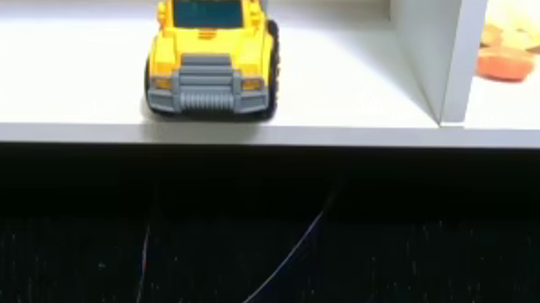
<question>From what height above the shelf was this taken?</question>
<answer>5.7 inches</answer>
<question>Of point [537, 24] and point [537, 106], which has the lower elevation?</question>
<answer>point [537, 106]</answer>
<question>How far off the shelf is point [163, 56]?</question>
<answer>1.5 inches</answer>
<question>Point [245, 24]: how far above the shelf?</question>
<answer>1.9 inches</answer>
